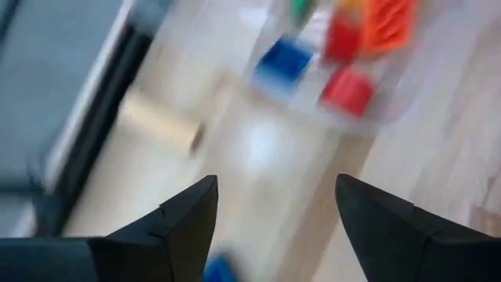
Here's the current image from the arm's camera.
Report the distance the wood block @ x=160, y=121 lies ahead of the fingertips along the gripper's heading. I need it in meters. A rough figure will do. About 0.13 meters
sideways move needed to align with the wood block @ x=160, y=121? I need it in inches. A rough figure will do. 4 inches left
